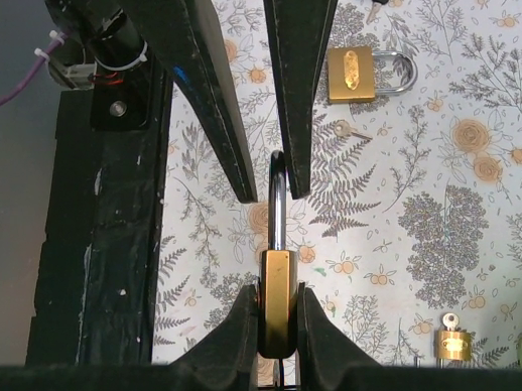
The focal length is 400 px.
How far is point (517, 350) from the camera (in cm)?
37.2
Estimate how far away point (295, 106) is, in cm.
10.7
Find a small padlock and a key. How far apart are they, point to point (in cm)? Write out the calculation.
Small padlock: at (350, 66), depth ~ 43.7 cm
Key: at (343, 129), depth ~ 43.7 cm
Offset in the image plane ~ 7.2 cm
Depth offset = 43.7 - 43.7 = 0.0 cm
Total distance = sqrt(offset in the image plane**2 + depth offset**2) = sqrt(7.2**2 + 0.0**2) = 7.2 cm
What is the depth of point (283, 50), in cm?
9.6
